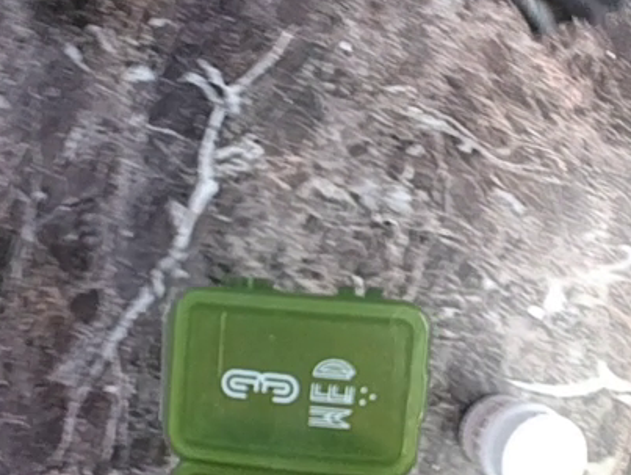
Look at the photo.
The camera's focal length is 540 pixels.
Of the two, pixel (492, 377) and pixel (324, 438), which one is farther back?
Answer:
pixel (492, 377)
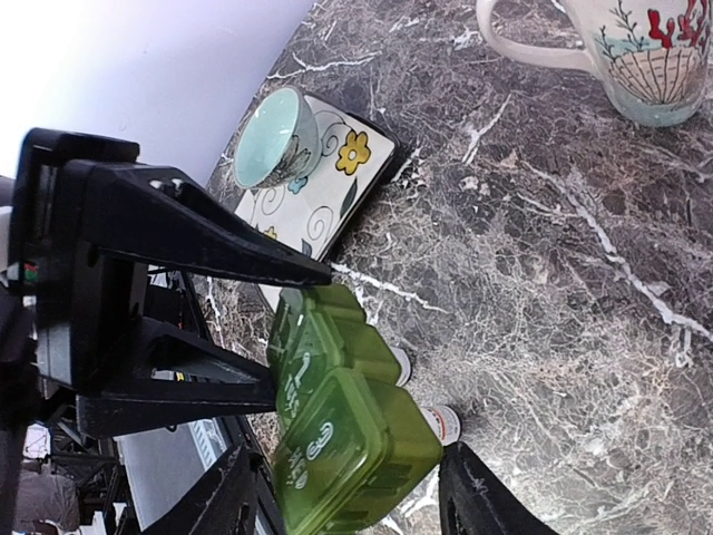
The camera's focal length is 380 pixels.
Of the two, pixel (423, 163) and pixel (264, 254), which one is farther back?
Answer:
pixel (423, 163)
